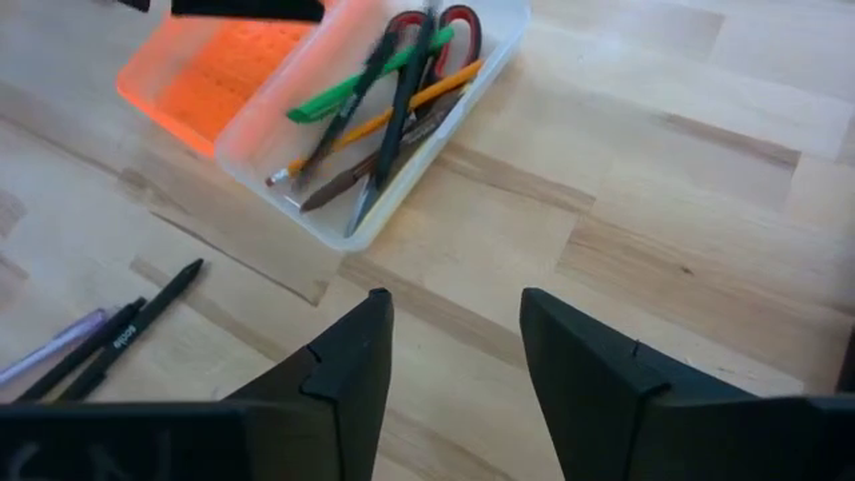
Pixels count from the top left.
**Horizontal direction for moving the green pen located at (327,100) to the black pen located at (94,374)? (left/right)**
Left.

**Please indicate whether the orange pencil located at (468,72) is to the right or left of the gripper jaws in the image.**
Right.

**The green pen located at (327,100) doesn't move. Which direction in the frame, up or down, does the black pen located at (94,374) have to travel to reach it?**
Up.

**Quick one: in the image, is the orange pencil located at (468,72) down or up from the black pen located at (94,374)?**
Up.

